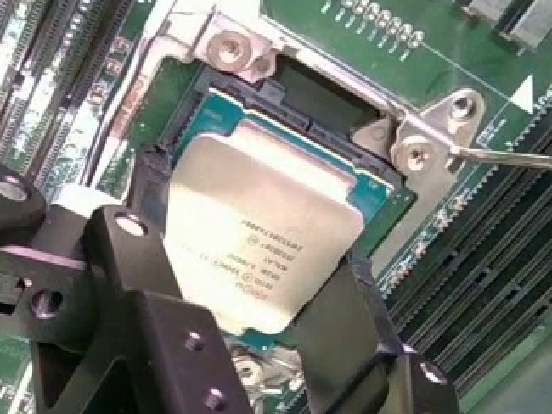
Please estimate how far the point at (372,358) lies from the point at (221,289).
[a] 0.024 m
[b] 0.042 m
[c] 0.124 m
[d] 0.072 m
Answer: [b]
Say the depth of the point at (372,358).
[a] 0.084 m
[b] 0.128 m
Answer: [b]
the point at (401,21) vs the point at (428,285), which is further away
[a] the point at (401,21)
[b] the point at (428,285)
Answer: [b]
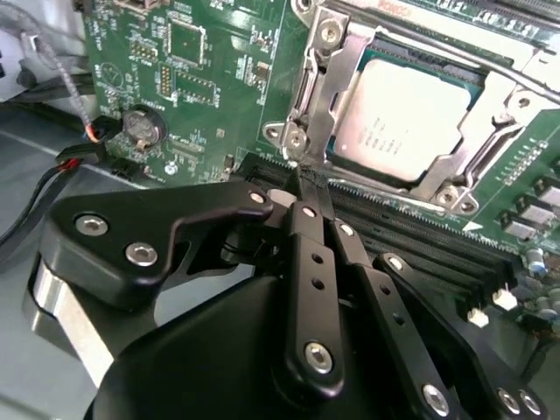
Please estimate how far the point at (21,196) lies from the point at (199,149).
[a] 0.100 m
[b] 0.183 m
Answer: [a]
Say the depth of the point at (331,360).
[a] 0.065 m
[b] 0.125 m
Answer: [a]
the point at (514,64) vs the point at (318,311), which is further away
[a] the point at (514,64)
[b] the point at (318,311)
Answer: [a]
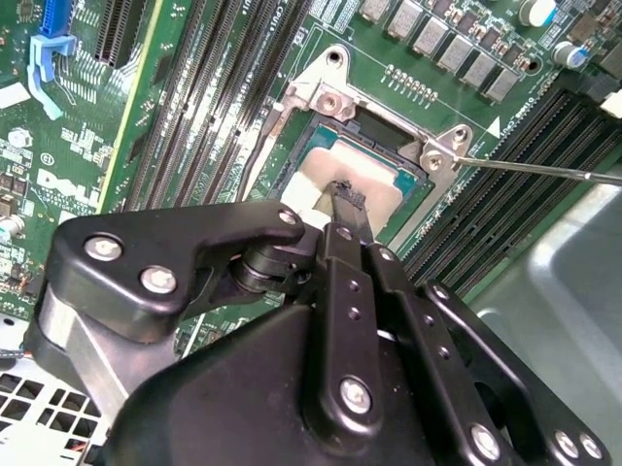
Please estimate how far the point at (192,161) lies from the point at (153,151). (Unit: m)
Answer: 0.015 m.
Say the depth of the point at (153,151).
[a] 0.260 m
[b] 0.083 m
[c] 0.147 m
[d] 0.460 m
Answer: [c]
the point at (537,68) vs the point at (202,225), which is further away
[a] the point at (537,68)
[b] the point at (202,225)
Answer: [a]
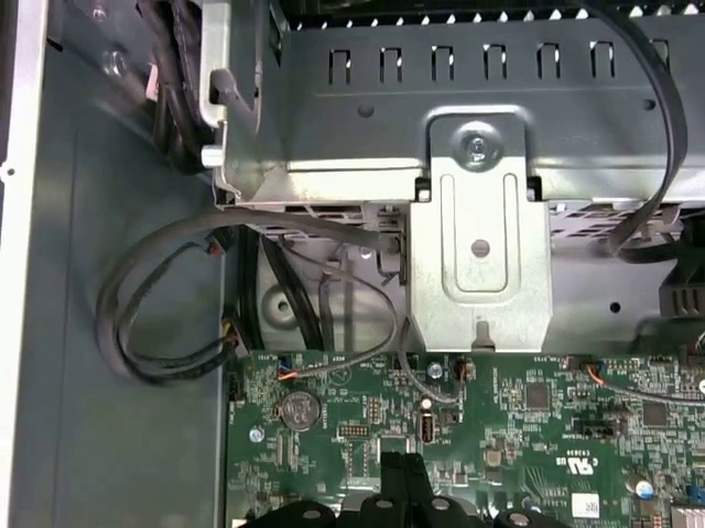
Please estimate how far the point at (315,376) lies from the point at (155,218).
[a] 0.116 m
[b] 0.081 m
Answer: [a]
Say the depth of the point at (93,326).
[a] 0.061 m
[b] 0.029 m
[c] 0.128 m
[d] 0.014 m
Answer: [c]
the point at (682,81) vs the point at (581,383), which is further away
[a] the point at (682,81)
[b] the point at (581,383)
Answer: [b]
